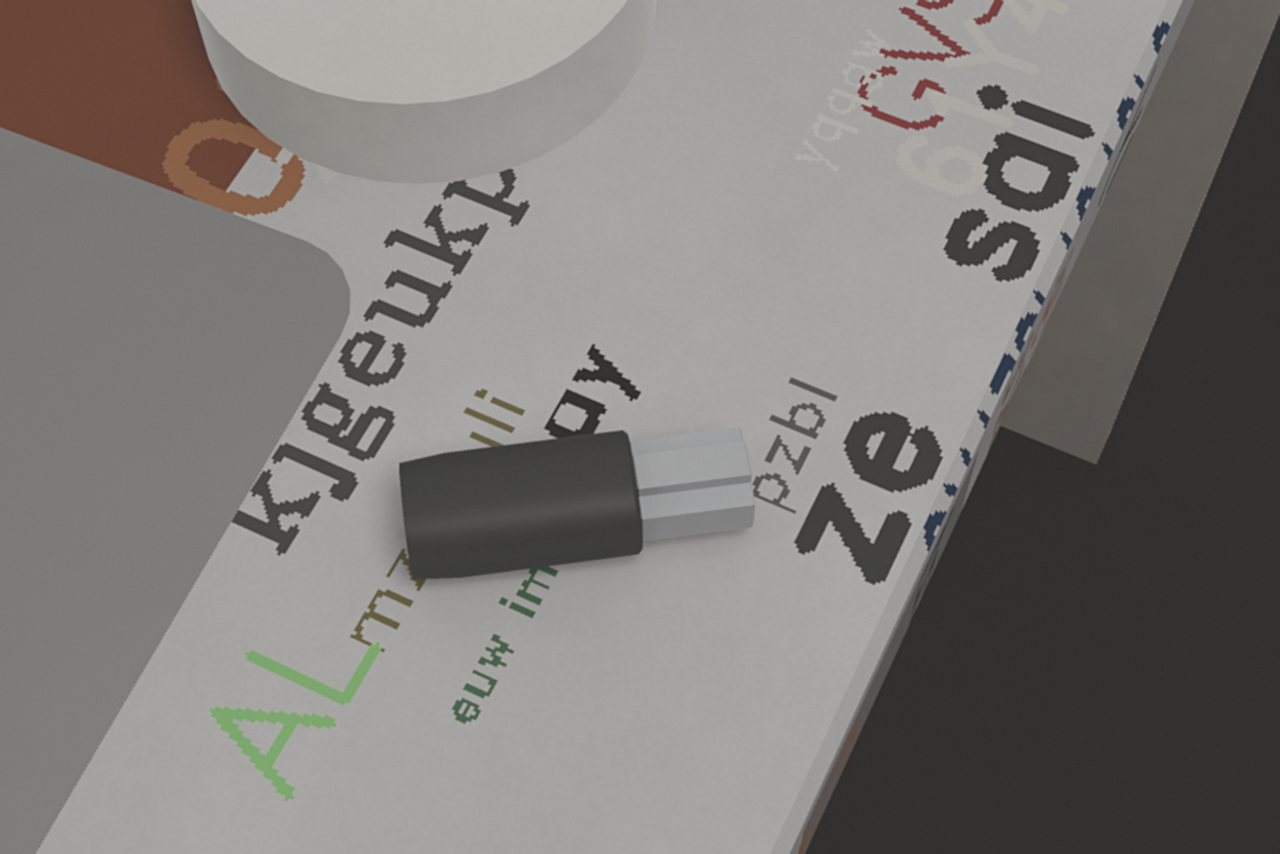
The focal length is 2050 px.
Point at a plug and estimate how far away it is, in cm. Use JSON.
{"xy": [569, 500], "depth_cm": 26.2}
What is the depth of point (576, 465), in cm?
26.5
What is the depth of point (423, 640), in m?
0.268
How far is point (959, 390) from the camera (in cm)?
28.6
